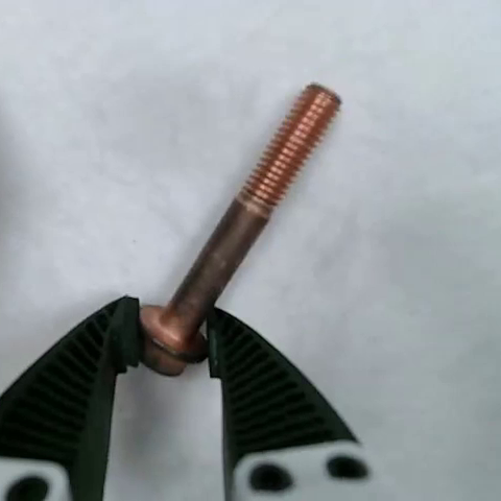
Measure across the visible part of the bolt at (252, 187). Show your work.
True size ≈ 8.1 cm
Opposite edges: (153, 368), (309, 85)
Apparent size = sqrt((309 - 153)^2 + (368 - 85)^2) = 323 px
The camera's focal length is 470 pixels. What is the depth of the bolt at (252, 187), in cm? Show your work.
Distance from the camera = focal length * true size / apparent size = 470 * 8.1 / 323 = 11.8 cm
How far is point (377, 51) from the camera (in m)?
0.109
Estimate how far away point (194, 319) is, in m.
0.123
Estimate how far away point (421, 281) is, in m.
0.122
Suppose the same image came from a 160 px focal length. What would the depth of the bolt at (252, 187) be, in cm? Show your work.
Distance from the camera = focal length * true size / apparent size = 160 * 8.1 / 323 = 4.0 cm
